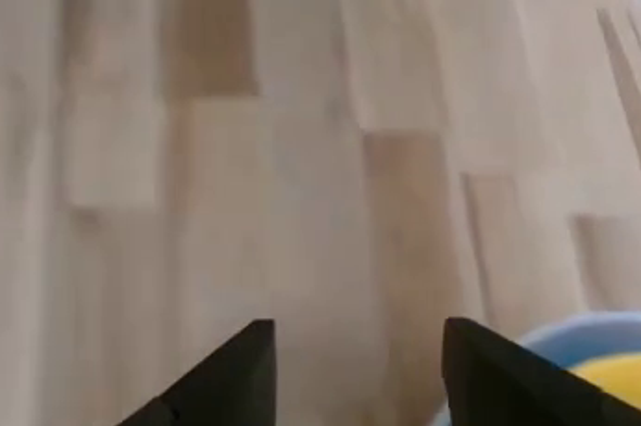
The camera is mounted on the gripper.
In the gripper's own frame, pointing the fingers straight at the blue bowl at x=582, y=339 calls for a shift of 0.075m right and 0.041m down.
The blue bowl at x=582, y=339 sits 0.112m from the gripper's fingertips.
